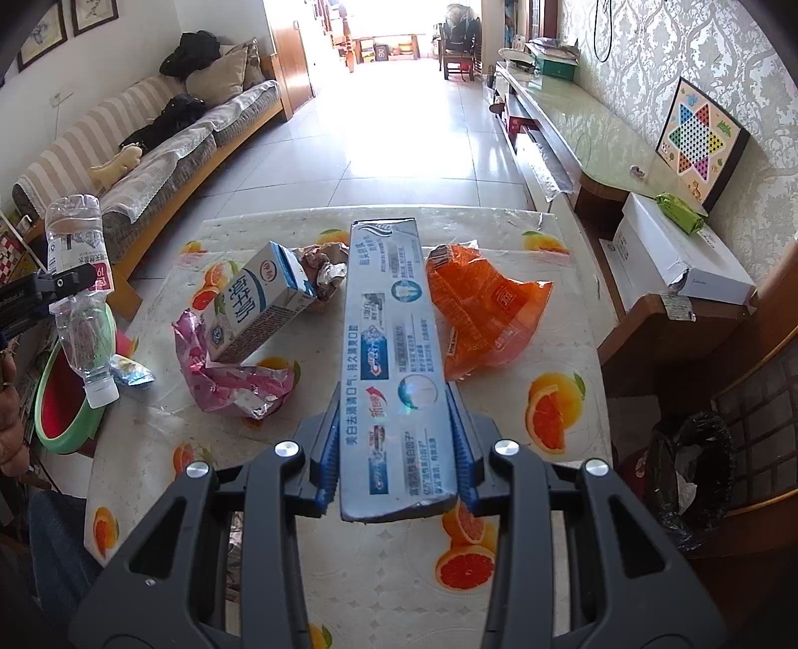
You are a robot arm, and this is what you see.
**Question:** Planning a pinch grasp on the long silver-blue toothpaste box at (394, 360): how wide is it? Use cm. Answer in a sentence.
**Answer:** The estimated width of the long silver-blue toothpaste box at (394, 360) is 3.5 centimeters.

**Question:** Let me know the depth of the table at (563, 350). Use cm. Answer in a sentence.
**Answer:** In camera coordinates, the table at (563, 350) has a depth of 24.6 centimeters.

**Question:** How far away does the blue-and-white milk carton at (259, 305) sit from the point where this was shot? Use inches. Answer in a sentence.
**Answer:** Measured from the camera, the blue-and-white milk carton at (259, 305) is 8.7 inches away.

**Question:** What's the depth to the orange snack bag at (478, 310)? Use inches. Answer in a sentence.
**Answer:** The camera is separated from the orange snack bag at (478, 310) by 9.3 inches.

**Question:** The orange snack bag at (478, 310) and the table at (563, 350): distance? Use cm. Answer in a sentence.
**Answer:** Taking depth into account, the orange snack bag at (478, 310) and the table at (563, 350) are 9.3 centimeters apart.

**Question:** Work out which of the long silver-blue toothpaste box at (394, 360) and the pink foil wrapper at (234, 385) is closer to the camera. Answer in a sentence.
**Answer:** Weighing the long silver-blue toothpaste box at (394, 360) against the pink foil wrapper at (234, 385) for camera distance, the nearer is the long silver-blue toothpaste box.

